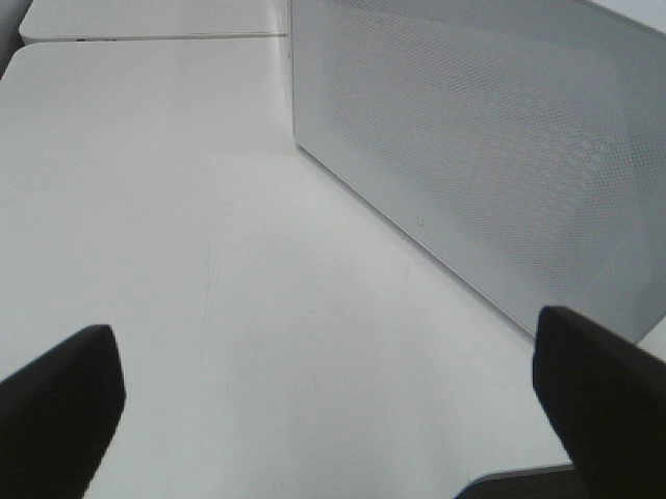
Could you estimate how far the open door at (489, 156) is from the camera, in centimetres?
Maybe 35.2 cm.
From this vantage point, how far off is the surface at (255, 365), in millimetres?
Close to 390 mm.
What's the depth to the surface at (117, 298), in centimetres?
That's 42.5 cm.
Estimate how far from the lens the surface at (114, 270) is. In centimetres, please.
Looks like 44.4 cm.
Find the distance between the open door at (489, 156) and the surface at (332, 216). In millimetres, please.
Close to 180 mm.
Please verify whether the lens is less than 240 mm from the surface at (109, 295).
no
